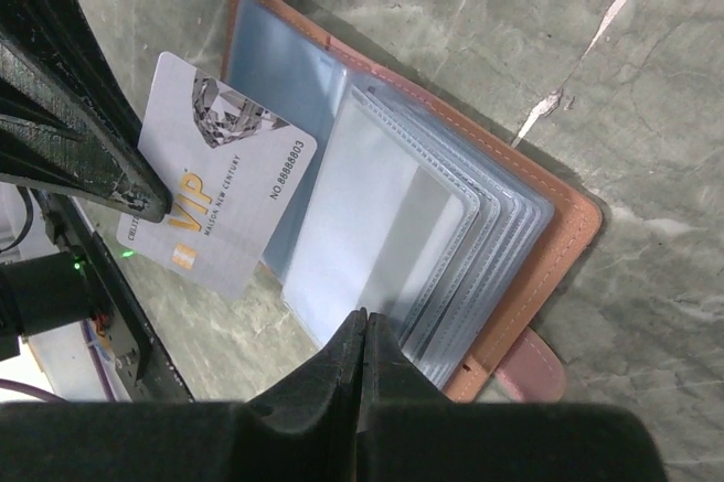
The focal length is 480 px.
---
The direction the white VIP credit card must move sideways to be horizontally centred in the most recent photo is right.
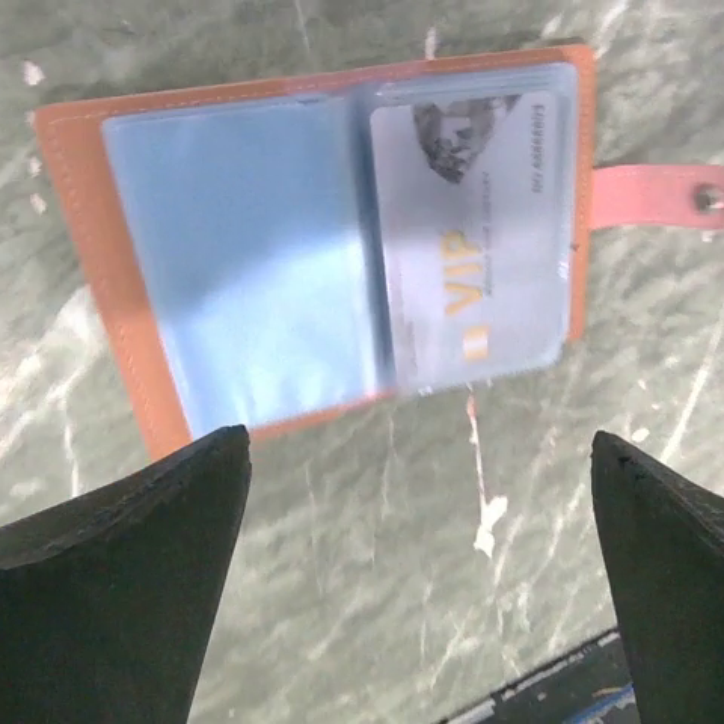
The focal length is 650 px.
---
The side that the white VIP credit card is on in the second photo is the right.
